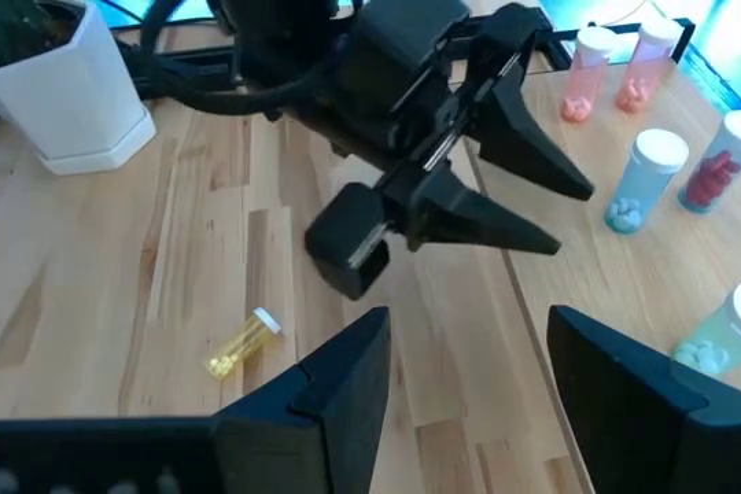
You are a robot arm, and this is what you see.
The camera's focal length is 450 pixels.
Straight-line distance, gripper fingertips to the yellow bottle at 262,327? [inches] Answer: Distance is 12.4 in.
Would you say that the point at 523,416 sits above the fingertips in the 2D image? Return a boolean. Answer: False.
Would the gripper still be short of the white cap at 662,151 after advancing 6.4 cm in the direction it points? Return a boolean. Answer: true
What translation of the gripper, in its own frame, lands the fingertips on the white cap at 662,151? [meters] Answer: You'd move 0.106 m right, 0.021 m up and 0.135 m forward.
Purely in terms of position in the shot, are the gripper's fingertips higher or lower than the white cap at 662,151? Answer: The gripper's fingertips are lower in the shot.
